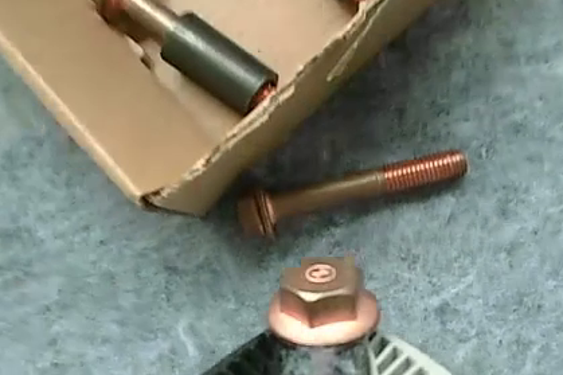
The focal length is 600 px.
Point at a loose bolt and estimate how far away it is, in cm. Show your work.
Location: (351, 188)
Edges: (238, 218), (467, 171)
Apparent size = √((467 − 238)² + (218 − 171)²) = 234 px
Real size ≈ 7.5 cm
Distance = focal length × real size ÷ apparent size = 600 × 7.5 ÷ 234 = 19.2 cm
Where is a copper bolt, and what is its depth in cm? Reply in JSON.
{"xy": [323, 305], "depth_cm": 11.4}
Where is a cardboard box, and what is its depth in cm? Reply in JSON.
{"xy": [62, 100], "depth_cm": 15.5}
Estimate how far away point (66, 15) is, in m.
0.185
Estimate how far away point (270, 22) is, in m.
0.204
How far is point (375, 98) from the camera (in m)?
0.204
